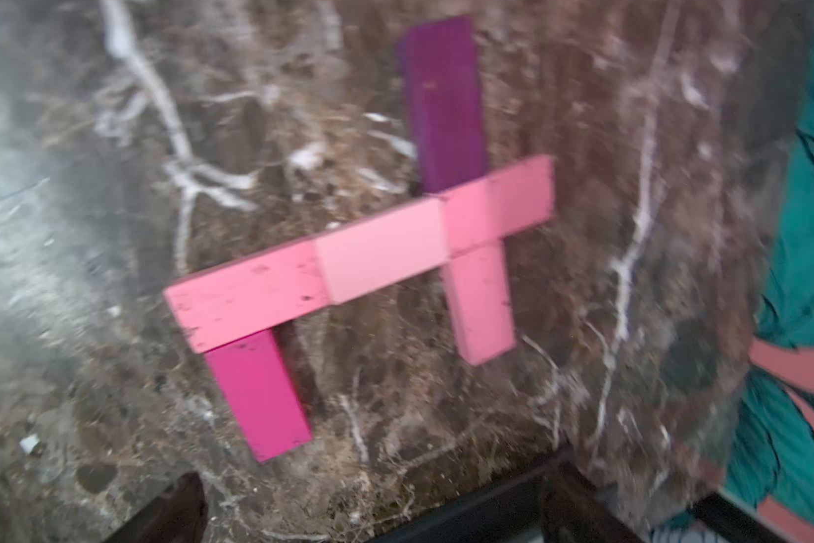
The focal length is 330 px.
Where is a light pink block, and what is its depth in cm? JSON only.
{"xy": [480, 301], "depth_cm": 17.6}
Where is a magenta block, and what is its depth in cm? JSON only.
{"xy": [259, 395], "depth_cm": 15.6}
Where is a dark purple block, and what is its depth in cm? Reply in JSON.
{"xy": [445, 101], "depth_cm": 14.1}
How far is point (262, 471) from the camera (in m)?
0.184
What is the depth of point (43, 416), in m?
0.144
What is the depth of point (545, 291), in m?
0.205
